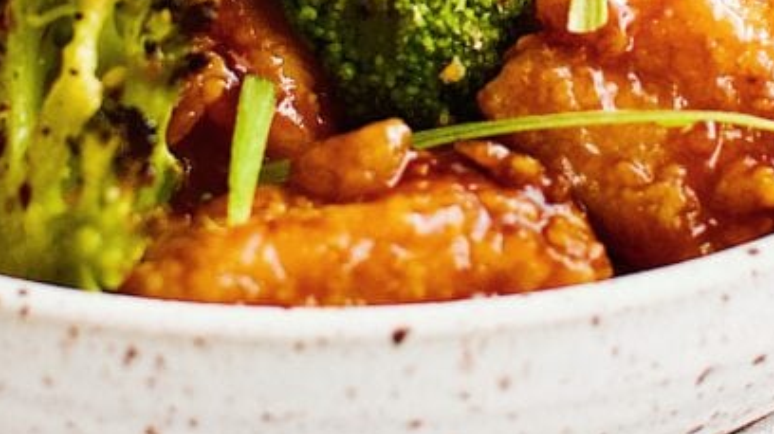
Seen from the camera, the glazed chicken piece located at column 380, row 232 lies at a depth of 39.8 centimetres.
The vector from the spot at pixel column 702, row 69 to the glazed chicken piece located at column 380, row 232 has a length of 5.1 centimetres.
The spot at pixel column 116, row 370 has a depth from the camera of 38.6 centimetres.
